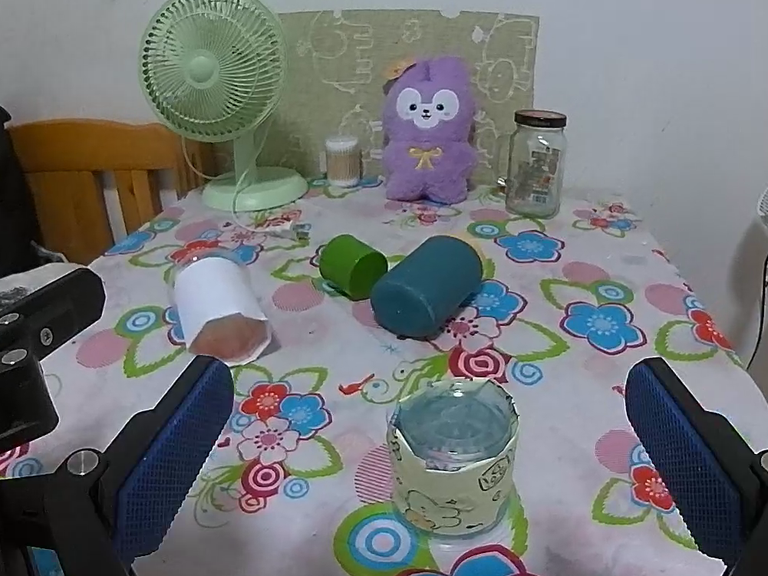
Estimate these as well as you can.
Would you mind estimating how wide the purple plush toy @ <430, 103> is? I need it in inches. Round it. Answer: Roughly 5in.
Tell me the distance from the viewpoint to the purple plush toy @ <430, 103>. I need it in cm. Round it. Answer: Roughly 68cm.
